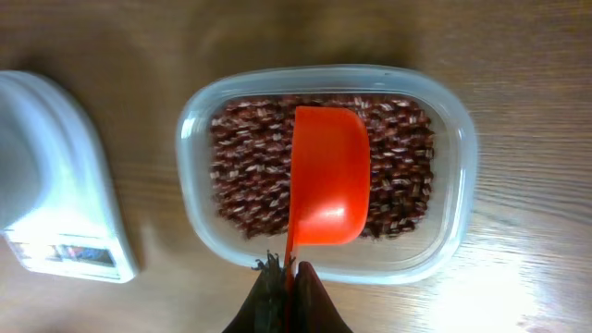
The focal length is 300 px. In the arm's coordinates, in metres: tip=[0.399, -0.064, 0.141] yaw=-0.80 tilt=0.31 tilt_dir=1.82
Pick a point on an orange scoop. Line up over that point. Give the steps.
Orange scoop: at (329, 186)
Spot straight below the gripper: (346, 161)
Error right in the image ≈ 0.009 m (measured in the arm's xy plane; from this camera angle, the point appears left of the landing spot)
Error up in the image ≈ 0.026 m (measured in the arm's xy plane; from this camera angle, the point appears below the landing spot)
Image right, in the arm's axes = (cos(yaw), sin(yaw)) = (cos(-0.80), sin(-0.80)) = (0.697, -0.717)
Image up, in the arm's axes = (-sin(yaw), cos(yaw)) = (0.717, 0.697)
Move = error right · image right + error up · image up = 0.009 · (0.697, -0.717) + 0.026 · (0.717, 0.697) = (0.025, 0.012) m
New position = tip + move = (0.399, -0.064) + (0.025, 0.012) = (0.424, -0.052) m
Distance to move = √(0.025² + 0.012²) = 0.028 m
Lined up before moving (within 0.02 m)? 0.028 ≥ 0.02, so no
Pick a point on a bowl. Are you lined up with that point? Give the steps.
Bowl: at (398, 262)
Spot straight below the gripper: (346, 161)
Error right in the image ≈ 0.039 m
Error up in the image ≈ -0.040 m
Image right, in the arm's axes = (cos(yaw), sin(yaw)) = (cos(-0.80), sin(-0.80)) = (0.697, -0.717)
Image up, in the arm's axes = (-sin(yaw), cos(yaw)) = (0.717, 0.697)
Move = error right · image right + error up · image up = 0.039 · (0.697, -0.717) + (-0.040) · (0.717, 0.697) = (-0.001, -0.056) m
New position = tip + move = (0.399, -0.064) + (-0.001, -0.056) = (0.398, -0.120) m
Distance to move = √((-0.001)² + (-0.056)²) = 0.056 m
Lined up (within 0.02 m)? 0.056 ≥ 0.02, so no
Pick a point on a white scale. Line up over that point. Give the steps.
White scale: at (60, 218)
Spot straight below the gripper: (346, 161)
Error right in the image ≈ -0.283 m
Error up in the image ≈ -0.076 m
Image right, in the arm's axes = (cos(yaw), sin(yaw)) = (cos(-0.80), sin(-0.80)) = (0.697, -0.717)
Image up, in the arm's axes = (-sin(yaw), cos(yaw)) = (0.717, 0.697)
Move = error right · image right + error up · image up = -0.283 · (0.697, -0.717) + (-0.076) · (0.717, 0.697) = (-0.252, 0.150) m
New position = tip + move = (0.399, -0.064) + (-0.252, 0.150) = (0.147, 0.086) m
Distance to move = √((-0.252)² + 0.150²) = 0.293 m
Lined up before moving (within 0.02 m)? 0.293 ≥ 0.02, so no
